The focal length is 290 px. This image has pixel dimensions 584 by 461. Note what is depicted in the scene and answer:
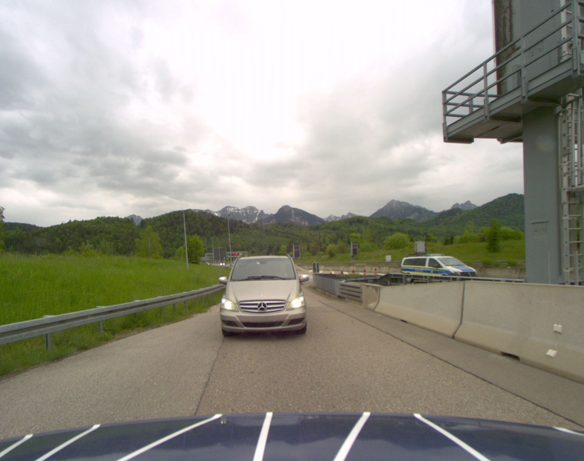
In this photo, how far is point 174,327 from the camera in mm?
7933

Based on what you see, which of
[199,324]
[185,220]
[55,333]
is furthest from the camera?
[185,220]

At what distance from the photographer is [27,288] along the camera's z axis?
323 inches

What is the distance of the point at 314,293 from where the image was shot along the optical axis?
17.1 metres

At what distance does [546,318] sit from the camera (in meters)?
4.21

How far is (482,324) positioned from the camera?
5225mm

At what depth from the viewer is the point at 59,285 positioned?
9322mm

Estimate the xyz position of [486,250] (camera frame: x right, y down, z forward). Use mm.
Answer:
(33113, 3747, 52170)

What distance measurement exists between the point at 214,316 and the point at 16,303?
18.0 feet

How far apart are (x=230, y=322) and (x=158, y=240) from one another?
6235 centimetres

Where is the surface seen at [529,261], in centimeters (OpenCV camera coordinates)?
(554, 78, 718)

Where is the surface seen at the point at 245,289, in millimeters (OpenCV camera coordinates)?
(-1030, 1308, 6172)

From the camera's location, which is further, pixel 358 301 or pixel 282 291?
pixel 358 301

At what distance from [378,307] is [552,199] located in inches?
188

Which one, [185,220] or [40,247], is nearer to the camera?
[185,220]

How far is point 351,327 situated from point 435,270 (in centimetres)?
1361

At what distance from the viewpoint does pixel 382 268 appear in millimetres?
35678

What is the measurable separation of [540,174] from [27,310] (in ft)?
41.9

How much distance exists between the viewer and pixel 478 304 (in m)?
5.40

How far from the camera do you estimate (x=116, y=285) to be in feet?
36.4

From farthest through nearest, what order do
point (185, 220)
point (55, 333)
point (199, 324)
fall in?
1. point (185, 220)
2. point (199, 324)
3. point (55, 333)

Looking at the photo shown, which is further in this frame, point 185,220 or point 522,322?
point 185,220

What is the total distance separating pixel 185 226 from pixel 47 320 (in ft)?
66.3
